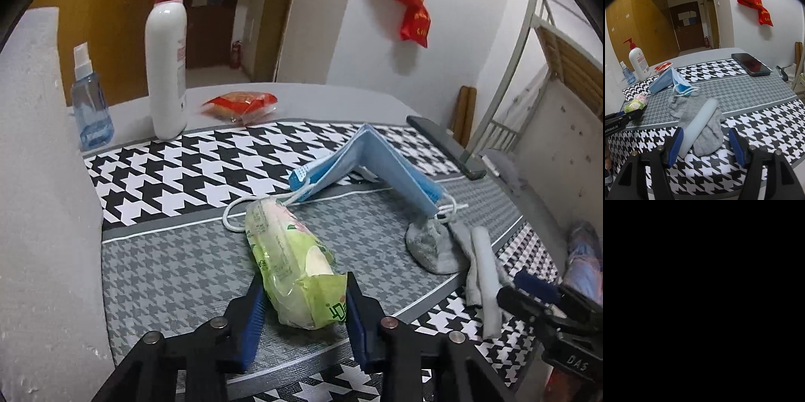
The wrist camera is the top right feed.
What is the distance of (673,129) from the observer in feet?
0.509

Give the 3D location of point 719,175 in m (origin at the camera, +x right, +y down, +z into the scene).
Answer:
(0.018, 0.097, 0.093)

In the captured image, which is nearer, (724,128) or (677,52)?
(724,128)

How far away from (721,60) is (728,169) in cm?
33.0

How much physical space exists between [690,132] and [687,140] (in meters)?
0.012

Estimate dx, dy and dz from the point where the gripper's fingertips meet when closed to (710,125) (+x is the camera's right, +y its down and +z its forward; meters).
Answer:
(0.006, -0.005, 0.014)

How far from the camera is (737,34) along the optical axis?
3.139ft

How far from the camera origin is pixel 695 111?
165 millimetres

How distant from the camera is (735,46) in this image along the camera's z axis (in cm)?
108.4

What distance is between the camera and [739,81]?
0.726ft

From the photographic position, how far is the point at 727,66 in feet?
0.943

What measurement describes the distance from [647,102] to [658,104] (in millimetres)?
37

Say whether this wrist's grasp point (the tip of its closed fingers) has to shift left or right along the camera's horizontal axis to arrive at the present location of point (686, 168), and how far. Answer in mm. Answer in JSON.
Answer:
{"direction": "left", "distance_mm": 29}

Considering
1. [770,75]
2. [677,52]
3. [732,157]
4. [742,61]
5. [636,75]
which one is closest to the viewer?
[732,157]

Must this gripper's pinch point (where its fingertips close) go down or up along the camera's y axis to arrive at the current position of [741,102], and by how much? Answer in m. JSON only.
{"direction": "up", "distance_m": 0.039}

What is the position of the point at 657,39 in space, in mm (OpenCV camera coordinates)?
(-995, -1297, 1518)

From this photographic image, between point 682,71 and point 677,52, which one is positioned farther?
point 677,52

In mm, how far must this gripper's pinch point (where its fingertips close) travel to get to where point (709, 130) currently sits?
10

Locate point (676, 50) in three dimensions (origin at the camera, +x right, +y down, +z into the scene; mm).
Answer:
(-1005, -1708, 2837)

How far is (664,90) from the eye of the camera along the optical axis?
24.6cm

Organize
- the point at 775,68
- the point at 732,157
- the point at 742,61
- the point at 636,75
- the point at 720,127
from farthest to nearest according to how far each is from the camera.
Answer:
the point at 775,68 → the point at 636,75 → the point at 742,61 → the point at 720,127 → the point at 732,157

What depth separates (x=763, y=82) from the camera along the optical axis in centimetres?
20.7

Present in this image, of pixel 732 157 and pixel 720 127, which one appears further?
pixel 720 127

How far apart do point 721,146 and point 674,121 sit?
9.8 cm

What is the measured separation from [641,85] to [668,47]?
2.400 meters

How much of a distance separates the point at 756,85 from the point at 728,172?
19.5cm

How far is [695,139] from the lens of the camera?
12.9cm
